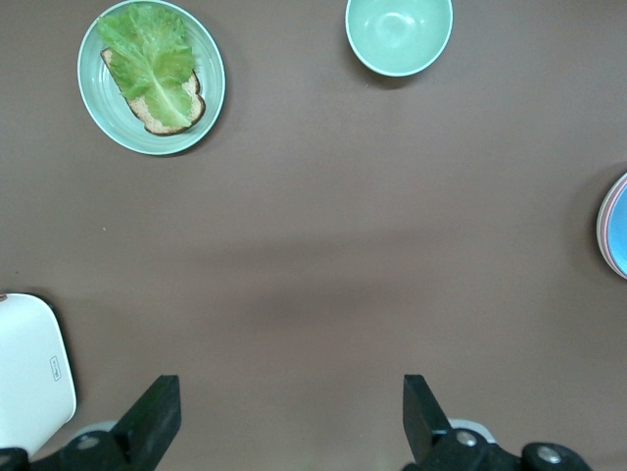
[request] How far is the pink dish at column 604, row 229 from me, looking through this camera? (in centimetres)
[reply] roughly 55.5 cm
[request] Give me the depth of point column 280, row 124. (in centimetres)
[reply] roughly 54.5 cm
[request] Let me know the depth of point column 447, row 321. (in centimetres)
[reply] roughly 60.8 cm
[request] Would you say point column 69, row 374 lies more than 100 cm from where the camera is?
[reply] no
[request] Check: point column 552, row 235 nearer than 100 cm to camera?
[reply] yes
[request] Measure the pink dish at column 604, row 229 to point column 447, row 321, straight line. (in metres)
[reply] roughly 0.266 m
